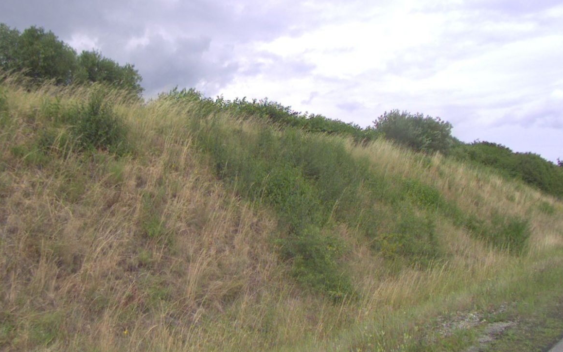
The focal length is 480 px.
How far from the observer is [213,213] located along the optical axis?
9269mm

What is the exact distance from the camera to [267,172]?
40.2 feet

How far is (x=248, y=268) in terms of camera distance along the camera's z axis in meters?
8.40

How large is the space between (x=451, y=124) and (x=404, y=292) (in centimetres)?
5021

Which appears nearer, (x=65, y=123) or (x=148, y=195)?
(x=148, y=195)

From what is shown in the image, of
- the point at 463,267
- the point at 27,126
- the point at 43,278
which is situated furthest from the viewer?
the point at 463,267

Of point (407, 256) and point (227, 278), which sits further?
point (407, 256)

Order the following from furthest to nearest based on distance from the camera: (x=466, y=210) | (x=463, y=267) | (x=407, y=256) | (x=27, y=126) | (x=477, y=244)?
(x=466, y=210)
(x=477, y=244)
(x=463, y=267)
(x=407, y=256)
(x=27, y=126)

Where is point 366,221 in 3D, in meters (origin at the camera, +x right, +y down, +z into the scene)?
(2.12, 1.12, 12.71)

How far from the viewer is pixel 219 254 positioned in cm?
840

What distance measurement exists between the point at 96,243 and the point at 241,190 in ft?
14.7

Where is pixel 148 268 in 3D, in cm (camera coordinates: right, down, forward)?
(-203, 136, 714)

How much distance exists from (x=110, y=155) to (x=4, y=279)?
138 inches

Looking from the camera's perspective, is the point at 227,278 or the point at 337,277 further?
the point at 337,277

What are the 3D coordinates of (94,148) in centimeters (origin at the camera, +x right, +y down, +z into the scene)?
(-367, -54, 912)

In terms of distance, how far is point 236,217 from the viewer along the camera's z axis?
9815mm

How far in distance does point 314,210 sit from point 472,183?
58.6 feet

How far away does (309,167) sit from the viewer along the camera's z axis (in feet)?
47.0

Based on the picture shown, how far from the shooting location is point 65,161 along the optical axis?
8.42 m

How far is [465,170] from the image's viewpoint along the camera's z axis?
1257 inches

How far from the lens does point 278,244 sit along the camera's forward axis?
9426 mm

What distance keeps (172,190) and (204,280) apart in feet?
7.74

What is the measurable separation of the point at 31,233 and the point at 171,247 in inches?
90.2
